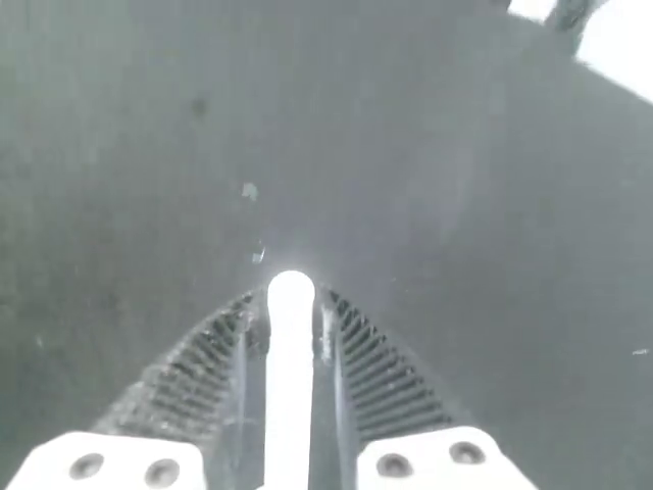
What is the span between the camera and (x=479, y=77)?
0.268m

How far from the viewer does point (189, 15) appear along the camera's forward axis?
0.787 ft

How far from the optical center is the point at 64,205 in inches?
8.87

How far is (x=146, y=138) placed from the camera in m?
0.234

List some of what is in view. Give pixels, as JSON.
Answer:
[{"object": "white pen-like stick", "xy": [291, 348]}]

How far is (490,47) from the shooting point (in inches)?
10.64

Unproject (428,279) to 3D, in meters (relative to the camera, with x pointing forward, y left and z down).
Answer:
(0.258, -0.060, 0.022)

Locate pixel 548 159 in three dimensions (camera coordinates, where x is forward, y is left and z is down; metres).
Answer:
(0.275, -0.135, -0.047)

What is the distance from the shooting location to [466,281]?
0.860 feet

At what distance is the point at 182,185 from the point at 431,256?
0.139 meters

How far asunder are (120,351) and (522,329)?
21.7 cm

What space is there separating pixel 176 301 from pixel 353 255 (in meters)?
0.095

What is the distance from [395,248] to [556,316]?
0.106m

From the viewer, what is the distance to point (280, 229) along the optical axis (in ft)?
0.801

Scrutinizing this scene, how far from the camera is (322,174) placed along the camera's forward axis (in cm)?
25.0
